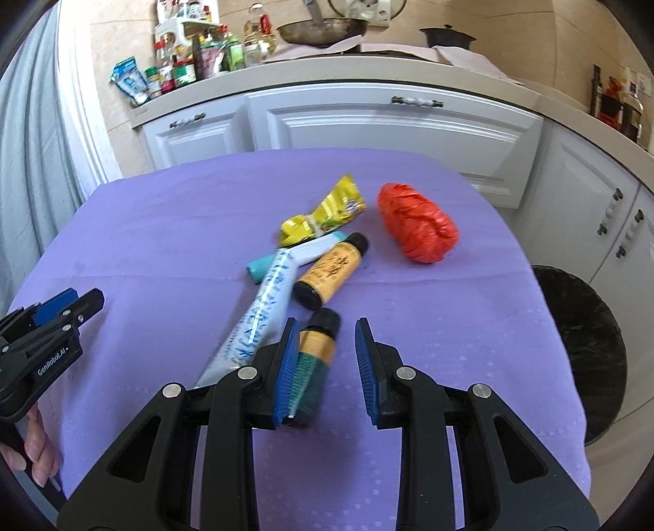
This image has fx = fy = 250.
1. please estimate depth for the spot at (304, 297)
Somewhere near 6.2 inches.
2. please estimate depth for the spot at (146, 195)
Somewhere near 13.1 inches.
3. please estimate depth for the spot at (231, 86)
Somewhere near 18.6 inches.
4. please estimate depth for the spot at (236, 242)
Somewhere near 8.9 inches.
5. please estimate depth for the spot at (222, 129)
Somewhere near 22.1 inches.
